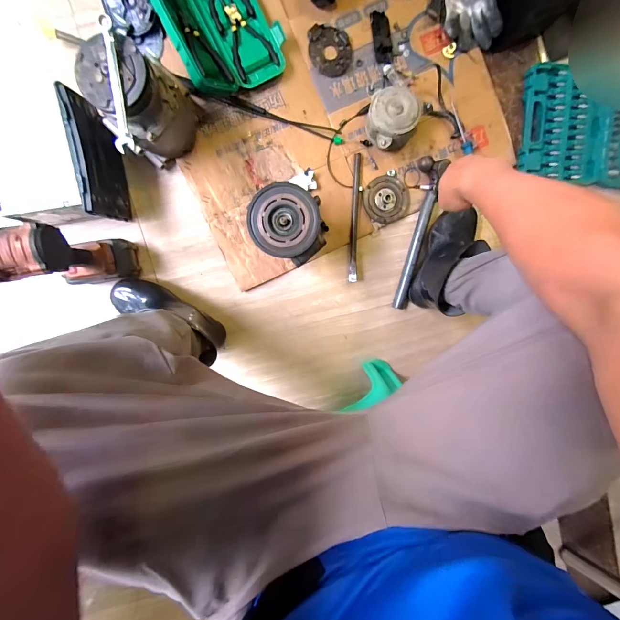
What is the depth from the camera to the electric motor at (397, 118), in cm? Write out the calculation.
Opposite edges: (394, 84), (394, 151)
True span across the line of sight ≈ 13.5 cm
Apparent span = 151 - 84 = 67 px
Focal length ≈ 310 px
Depth = focal length * true span / apparent span = 310 * 13.5 / 67 = 62.5 cm
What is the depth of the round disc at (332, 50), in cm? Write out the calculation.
Opposite edges: (330, 25), (330, 78)
True span across the line of sight ≈ 10.9 cm
Apparent span = 78 - 25 = 53 px
Depth = focal length * true span / apparent span = 310 * 10.9 / 53 = 63.8 cm
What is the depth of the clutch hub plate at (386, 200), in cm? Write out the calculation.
Opposite edges: (386, 174), (386, 225)
True span across the line of sight ≈ 11.2 cm
Apparent span = 225 - 174 = 51 px
Depth = focal length * true span / apparent span = 310 * 11.2 / 51 = 68.1 cm
